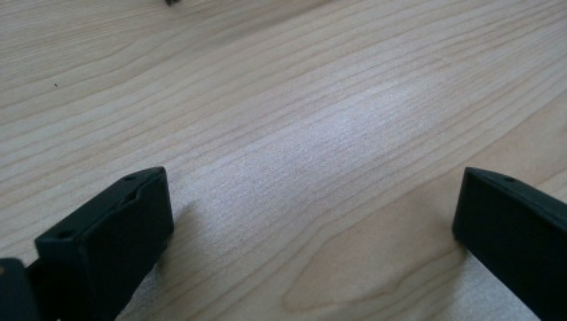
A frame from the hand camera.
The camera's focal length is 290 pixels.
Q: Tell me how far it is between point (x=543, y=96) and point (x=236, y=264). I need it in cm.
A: Roughly 14.4 cm.
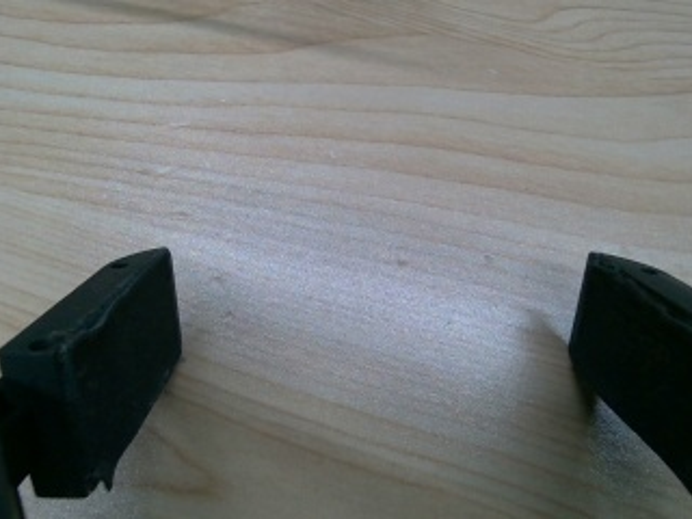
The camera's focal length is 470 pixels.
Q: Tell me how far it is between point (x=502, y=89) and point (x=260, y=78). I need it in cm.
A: Roughly 7.0 cm.
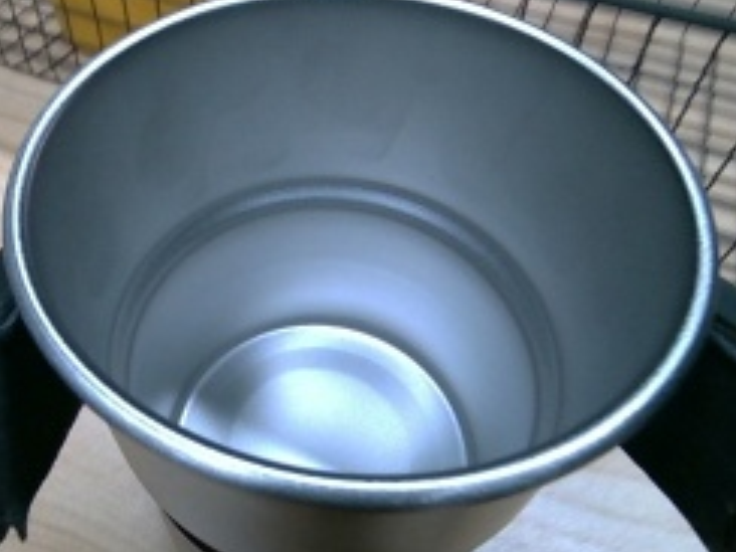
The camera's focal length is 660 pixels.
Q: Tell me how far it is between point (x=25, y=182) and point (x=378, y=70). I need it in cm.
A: Roughly 5.3 cm.
